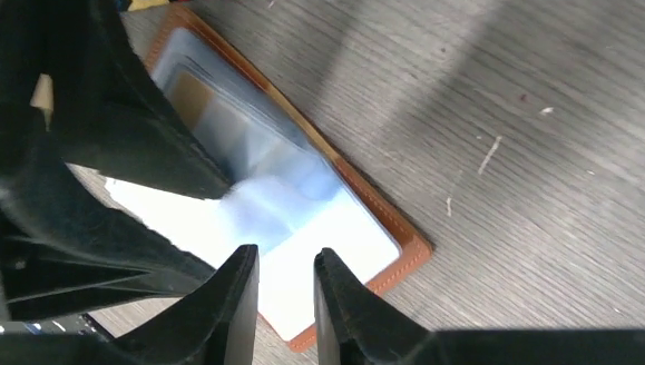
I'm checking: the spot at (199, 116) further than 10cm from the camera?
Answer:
Yes
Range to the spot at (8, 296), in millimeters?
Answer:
The spot at (8, 296) sits about 140mm away.
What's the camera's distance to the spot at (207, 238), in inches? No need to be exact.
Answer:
About 9in from the camera.
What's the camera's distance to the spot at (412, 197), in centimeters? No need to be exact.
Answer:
Looks like 20cm.
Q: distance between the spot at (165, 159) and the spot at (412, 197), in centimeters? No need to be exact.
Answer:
Looks like 10cm.
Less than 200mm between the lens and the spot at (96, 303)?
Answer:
Yes
